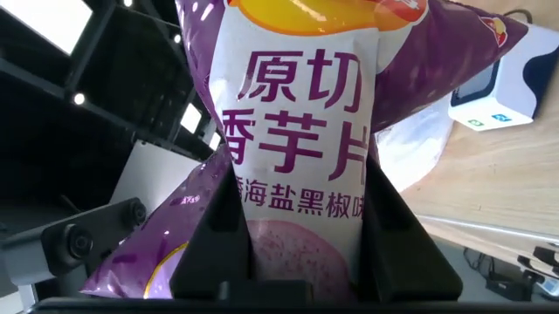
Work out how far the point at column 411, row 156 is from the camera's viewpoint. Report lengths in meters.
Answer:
Approx. 0.524 m
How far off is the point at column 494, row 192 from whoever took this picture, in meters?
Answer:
Approx. 0.346 m
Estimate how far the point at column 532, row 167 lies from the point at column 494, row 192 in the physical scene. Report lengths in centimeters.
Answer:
Approx. 5.2 cm
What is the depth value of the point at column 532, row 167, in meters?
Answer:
Approx. 0.305 m
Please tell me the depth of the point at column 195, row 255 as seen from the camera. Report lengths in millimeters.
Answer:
Approx. 73 mm
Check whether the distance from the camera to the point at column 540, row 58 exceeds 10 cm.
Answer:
Yes
